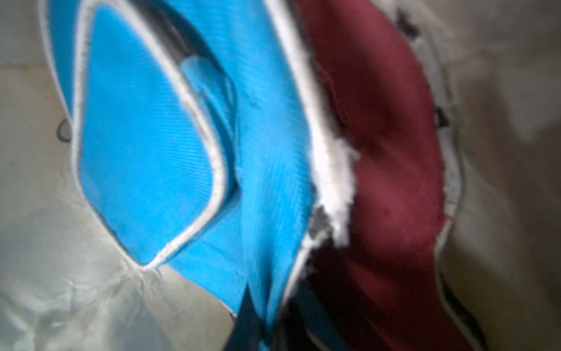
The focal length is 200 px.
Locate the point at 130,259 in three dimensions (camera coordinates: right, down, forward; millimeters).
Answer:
(-110, 63, 152)

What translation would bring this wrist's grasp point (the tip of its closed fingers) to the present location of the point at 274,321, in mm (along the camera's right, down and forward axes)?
(0, -3, -28)

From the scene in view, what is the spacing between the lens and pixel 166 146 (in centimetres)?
8.1

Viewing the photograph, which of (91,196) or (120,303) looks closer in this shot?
(91,196)

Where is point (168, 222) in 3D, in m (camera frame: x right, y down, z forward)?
(-0.055, 0.025, 0.104)

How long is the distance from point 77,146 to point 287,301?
0.509ft

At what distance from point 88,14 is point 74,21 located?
17 mm

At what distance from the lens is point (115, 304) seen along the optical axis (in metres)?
0.17

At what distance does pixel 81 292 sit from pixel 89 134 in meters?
0.13

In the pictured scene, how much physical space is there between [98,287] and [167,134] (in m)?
0.18

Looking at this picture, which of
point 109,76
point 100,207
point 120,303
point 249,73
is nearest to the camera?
point 249,73

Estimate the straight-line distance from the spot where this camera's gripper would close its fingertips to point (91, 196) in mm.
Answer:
149

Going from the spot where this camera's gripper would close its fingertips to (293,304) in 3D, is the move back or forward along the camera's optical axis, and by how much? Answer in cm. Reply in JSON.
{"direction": "back", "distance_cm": 2.4}

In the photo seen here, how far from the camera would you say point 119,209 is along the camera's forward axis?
129 mm

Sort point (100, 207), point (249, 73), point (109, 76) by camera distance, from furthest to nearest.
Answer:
1. point (100, 207)
2. point (109, 76)
3. point (249, 73)

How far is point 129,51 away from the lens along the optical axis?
2.83 inches

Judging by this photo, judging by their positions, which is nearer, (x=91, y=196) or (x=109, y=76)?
(x=109, y=76)

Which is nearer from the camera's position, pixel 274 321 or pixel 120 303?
pixel 274 321

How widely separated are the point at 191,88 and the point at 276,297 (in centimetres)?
7.2

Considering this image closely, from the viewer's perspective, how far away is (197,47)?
60 mm

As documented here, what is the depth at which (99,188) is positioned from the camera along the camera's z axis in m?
0.13

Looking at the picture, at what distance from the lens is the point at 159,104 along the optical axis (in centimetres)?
7.3

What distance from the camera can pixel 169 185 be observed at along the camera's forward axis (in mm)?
91

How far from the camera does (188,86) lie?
0.06m

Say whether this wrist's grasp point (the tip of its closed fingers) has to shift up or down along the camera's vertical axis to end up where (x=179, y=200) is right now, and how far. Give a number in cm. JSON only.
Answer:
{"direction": "up", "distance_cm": 3.8}

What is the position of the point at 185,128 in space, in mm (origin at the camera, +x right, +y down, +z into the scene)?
(-31, -15, 70)

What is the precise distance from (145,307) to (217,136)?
188 millimetres
